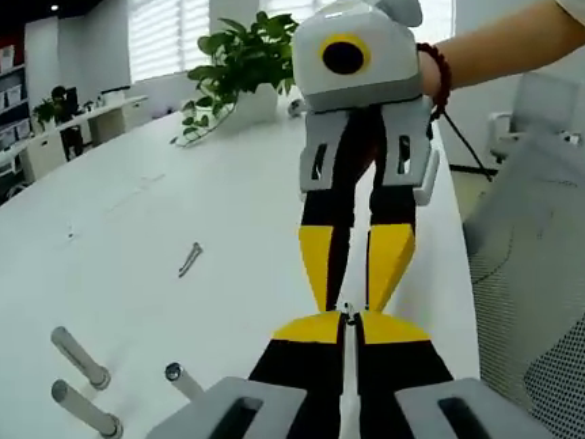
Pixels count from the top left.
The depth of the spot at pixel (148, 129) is 103.4 centimeters.
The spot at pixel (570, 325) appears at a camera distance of 14.1 centimeters.
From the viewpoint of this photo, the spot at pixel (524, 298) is 19.6 centimeters away.
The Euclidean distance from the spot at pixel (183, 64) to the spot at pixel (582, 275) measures 379.4 centimeters.
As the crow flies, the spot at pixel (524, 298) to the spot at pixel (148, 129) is 124.3 centimeters.
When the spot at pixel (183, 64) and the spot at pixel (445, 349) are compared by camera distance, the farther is the spot at pixel (183, 64).
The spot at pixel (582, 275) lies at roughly 14.8 centimeters from the camera.
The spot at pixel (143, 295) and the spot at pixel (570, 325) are 42.0 centimeters apart.
